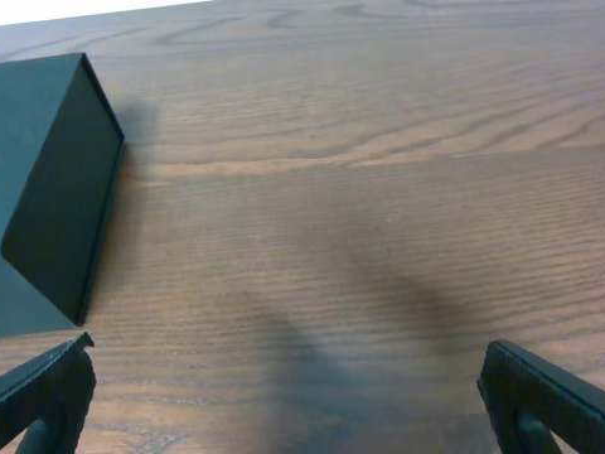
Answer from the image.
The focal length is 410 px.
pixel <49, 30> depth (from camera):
509 mm
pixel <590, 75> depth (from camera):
376 mm
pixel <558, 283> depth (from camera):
243 mm
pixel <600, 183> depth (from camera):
291 mm
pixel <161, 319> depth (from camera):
240 mm
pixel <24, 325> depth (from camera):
230 mm
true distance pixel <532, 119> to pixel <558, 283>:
160 mm
